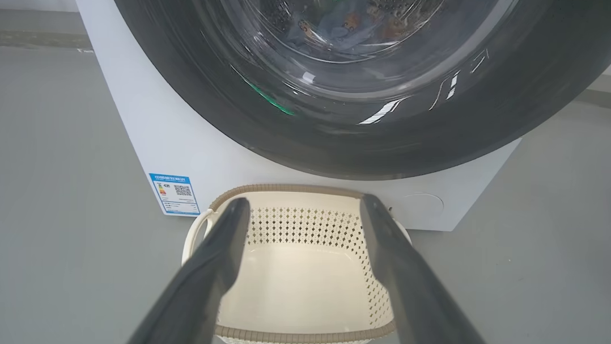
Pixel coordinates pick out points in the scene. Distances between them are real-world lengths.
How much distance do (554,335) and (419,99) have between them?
0.46 meters

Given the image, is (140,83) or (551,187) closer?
(140,83)

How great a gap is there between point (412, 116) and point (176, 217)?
470mm

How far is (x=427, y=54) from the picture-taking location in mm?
322

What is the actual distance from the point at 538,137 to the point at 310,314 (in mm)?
971

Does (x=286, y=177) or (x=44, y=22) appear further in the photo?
(x=44, y=22)

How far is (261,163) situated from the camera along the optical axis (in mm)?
435

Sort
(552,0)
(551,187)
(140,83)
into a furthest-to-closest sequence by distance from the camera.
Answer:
(551,187), (140,83), (552,0)

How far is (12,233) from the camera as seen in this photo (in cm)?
49.6

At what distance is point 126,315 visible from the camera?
0.42 meters

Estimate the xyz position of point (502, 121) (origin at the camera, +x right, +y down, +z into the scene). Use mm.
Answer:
(232, -59, 312)

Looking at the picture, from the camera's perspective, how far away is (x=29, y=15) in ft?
3.21

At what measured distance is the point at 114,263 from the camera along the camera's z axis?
0.48m

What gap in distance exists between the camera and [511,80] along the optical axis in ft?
0.93

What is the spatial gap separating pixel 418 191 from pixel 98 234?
1.901 feet

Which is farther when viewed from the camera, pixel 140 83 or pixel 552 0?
pixel 140 83

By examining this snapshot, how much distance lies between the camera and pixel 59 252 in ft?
1.58

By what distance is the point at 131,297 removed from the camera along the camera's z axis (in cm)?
44.0

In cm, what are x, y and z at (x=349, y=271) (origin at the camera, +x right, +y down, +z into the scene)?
(8.0, 17.7, 50.4)

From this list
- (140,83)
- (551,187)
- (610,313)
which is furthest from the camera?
(551,187)

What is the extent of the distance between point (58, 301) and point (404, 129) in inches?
22.28

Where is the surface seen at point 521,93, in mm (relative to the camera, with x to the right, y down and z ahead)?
(238, -85, 288)

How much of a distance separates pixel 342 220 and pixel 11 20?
1.39 meters
